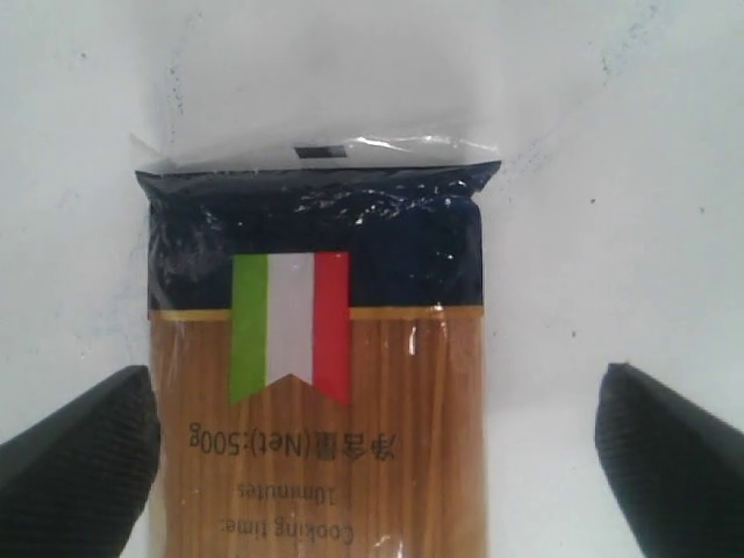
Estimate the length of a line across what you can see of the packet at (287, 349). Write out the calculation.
Physical span ~ 8.6 cm
Edge pixels: (151, 349), (481, 349)
Apparent span = 481 - 151 = 330 px
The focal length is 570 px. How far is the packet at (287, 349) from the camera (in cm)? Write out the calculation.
Depth = focal length * physical span / apparent span = 570 * 8.6 / 330 = 14.9 cm
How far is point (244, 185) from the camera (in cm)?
15.3
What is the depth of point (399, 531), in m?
0.14
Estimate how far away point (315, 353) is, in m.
0.14
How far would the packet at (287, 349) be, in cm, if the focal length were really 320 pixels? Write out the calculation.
Depth = focal length * physical span / apparent span = 320 * 8.6 / 330 = 8.3 cm
